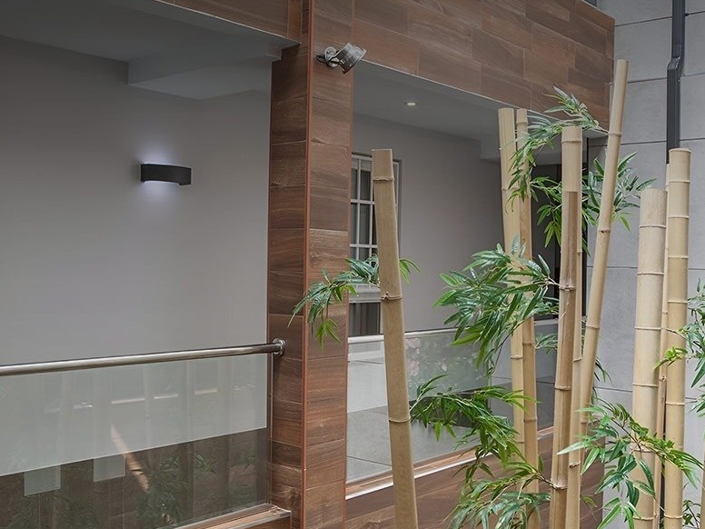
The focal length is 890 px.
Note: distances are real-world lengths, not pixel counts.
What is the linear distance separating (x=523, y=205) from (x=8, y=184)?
3069mm

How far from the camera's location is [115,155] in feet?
15.9

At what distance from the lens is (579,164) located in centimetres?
177

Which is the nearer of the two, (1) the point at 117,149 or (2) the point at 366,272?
(2) the point at 366,272

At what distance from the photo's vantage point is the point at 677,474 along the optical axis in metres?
1.99

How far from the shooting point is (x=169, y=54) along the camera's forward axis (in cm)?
436

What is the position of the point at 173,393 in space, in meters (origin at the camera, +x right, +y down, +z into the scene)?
(-0.55, 0.40, 2.89)

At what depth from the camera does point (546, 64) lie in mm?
4310

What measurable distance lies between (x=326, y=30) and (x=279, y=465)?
4.93 ft

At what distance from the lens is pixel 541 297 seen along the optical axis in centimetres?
196

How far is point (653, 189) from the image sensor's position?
5.46 ft

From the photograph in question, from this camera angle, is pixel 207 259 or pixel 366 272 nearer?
pixel 366 272

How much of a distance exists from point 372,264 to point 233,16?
3.34 feet

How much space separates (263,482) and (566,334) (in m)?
1.60

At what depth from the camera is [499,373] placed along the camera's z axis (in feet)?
14.3

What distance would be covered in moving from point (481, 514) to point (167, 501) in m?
1.17

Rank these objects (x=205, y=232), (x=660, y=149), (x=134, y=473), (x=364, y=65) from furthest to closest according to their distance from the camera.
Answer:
1. (x=205, y=232)
2. (x=660, y=149)
3. (x=364, y=65)
4. (x=134, y=473)

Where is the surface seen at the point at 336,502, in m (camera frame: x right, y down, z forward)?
(-0.05, 0.84, 3.17)

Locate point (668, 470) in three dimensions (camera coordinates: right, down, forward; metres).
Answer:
(0.74, 0.48, 2.03)

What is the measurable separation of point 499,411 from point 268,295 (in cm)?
163

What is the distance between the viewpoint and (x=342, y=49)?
10.2 feet

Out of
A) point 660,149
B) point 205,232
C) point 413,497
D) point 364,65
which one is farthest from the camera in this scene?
point 205,232

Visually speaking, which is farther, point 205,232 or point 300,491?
point 205,232
